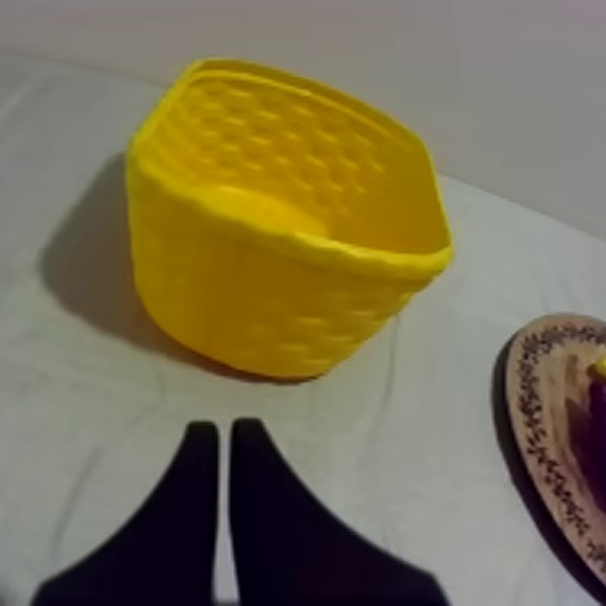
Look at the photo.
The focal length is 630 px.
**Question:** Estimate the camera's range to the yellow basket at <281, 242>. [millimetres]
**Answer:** 300

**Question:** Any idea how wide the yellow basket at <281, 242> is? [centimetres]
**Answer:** 17.3

